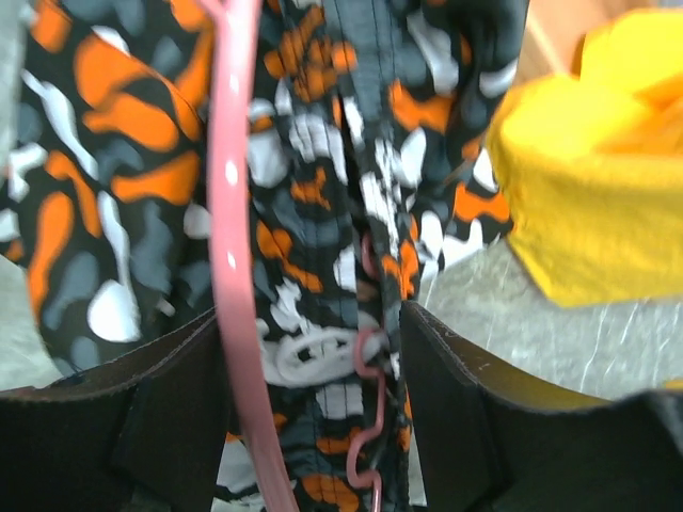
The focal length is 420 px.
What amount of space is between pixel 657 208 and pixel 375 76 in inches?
8.28

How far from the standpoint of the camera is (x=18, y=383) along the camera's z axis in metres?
0.202

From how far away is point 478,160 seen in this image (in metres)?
0.325

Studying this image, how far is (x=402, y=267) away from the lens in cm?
19.8

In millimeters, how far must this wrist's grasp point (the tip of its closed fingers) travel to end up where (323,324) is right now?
43

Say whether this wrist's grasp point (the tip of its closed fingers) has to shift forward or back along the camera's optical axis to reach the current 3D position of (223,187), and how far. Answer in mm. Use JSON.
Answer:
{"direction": "back", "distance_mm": 29}

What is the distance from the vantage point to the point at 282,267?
188mm

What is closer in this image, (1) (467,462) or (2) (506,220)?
(1) (467,462)

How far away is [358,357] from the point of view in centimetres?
19.3

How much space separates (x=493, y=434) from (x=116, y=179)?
161 mm

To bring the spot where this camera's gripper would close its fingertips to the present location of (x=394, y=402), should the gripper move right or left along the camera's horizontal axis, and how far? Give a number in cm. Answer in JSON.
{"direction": "right", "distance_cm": 3.1}

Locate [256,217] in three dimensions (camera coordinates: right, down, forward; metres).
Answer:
(-0.038, -0.019, 0.191)

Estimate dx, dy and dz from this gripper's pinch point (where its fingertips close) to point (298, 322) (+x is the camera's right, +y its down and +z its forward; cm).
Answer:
(-1.3, 1.1, 3.8)

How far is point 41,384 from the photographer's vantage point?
206mm

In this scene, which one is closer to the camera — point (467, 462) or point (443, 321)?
point (467, 462)

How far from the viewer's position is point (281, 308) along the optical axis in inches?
7.34

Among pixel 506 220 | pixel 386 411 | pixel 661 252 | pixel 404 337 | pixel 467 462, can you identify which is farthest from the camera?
pixel 506 220

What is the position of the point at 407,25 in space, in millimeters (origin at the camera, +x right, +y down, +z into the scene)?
(28, -97, 172)

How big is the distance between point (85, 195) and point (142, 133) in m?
0.039

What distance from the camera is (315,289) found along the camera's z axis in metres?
0.184

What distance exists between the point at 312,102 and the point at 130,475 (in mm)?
155

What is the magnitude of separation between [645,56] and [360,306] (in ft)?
1.547

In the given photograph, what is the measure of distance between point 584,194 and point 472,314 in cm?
12.6

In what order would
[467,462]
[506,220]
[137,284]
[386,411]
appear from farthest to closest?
[506,220] → [386,411] → [137,284] → [467,462]

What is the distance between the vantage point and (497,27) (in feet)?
0.510

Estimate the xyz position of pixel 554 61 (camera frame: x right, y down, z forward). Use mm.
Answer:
(184, -170, 355)

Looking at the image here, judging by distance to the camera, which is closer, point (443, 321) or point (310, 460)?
point (310, 460)
